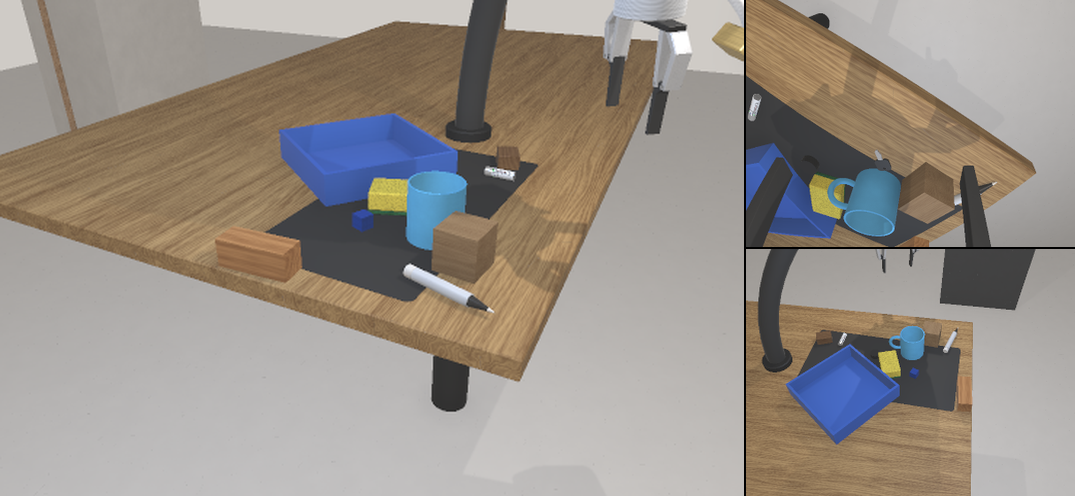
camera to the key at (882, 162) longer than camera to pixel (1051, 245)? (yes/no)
no
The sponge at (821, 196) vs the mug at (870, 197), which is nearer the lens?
mug
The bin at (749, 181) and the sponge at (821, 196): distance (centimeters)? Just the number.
23.3
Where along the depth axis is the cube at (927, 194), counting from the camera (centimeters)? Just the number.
29.6
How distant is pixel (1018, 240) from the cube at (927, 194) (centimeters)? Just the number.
208.3
